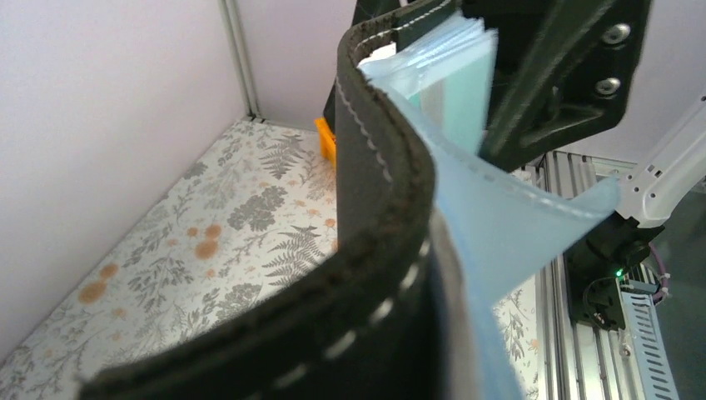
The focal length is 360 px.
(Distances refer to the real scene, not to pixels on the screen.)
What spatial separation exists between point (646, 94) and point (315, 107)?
0.69 m

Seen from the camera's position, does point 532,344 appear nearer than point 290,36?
Yes

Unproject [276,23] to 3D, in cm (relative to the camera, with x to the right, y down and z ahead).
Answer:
(-16.9, -38.1, 78.0)

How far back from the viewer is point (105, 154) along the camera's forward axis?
0.58m

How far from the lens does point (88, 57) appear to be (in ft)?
1.70

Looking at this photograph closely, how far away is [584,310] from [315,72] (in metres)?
0.70

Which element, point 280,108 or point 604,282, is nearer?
point 604,282

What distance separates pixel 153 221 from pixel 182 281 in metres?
0.16

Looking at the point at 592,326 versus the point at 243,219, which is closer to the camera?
the point at 592,326

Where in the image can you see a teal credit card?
(454,93)

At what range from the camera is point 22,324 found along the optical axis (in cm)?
51.6

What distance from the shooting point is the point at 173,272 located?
593mm

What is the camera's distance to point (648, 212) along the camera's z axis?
438 millimetres

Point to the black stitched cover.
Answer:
(378, 209)

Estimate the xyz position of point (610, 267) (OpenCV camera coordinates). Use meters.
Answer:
(0.371, 0.100, 0.517)

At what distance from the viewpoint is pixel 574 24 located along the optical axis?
11.4 cm

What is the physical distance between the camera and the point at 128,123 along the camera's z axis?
610 millimetres

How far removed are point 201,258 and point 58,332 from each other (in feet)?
0.71

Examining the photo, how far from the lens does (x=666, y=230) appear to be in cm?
63.4
